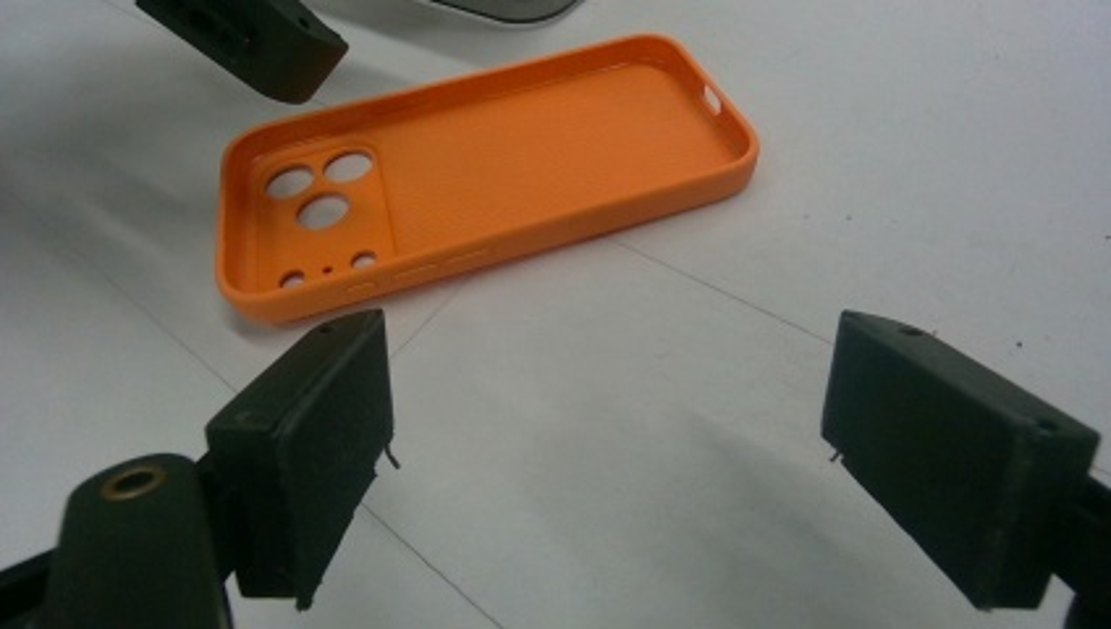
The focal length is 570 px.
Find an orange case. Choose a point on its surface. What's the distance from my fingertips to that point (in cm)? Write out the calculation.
Where the fingertips would meet: at (599, 347), depth ~ 11.2 cm
Orange case: at (546, 150), depth ~ 18.0 cm
Ahead = object depth - fingertip depth = 18.0 - 11.2 = 6.8 cm
Right of the fingertips ~ -1.1 cm
Down from the fingertips ~ -5.8 cm
Total distance = sqrt(ahead**2 + right**2 + down**2) = sqrt(6.8**2 + (-1.1)**2 + (-5.8)**2) = 9.0 cm
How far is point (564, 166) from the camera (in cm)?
17.6
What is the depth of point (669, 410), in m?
0.130
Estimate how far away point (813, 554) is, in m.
0.111
